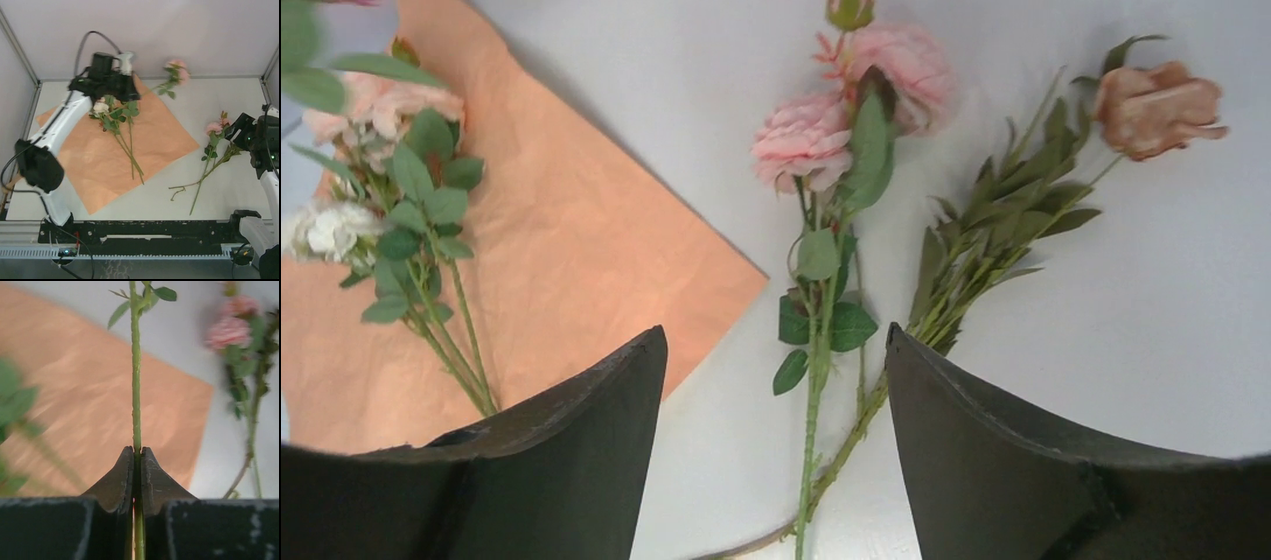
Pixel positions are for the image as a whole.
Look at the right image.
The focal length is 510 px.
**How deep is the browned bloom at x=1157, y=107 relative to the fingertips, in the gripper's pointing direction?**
Around 13.4 centimeters.

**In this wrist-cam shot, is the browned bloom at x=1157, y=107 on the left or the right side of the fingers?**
Right.

